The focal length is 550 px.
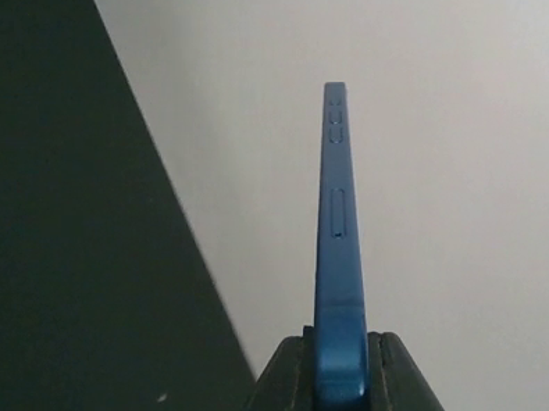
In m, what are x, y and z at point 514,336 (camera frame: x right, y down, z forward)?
(0.236, 0.129, 0.522)

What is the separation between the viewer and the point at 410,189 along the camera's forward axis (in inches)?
20.43

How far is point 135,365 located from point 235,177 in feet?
0.691

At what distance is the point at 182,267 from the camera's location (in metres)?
0.606

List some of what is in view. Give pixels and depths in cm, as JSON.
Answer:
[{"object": "blue phone", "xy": [337, 213], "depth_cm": 11.1}, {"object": "table", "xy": [10, 254], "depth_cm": 43.7}]

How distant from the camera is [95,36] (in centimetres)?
57.9

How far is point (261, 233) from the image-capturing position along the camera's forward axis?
1.975 feet

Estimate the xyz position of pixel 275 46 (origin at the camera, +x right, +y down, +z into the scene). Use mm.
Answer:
(2, -157, 530)

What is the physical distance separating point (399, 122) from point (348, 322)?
1.452 feet

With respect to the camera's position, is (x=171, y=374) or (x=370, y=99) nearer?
(x=370, y=99)

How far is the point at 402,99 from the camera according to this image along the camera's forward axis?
19.52 inches

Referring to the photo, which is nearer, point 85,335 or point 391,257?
point 85,335

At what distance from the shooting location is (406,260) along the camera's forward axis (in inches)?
21.39

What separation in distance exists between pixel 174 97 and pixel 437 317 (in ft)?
1.184

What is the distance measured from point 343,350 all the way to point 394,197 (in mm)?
462

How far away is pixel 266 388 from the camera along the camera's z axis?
0.237 feet

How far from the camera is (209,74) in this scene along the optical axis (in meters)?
0.569

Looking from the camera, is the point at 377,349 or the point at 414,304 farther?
the point at 414,304
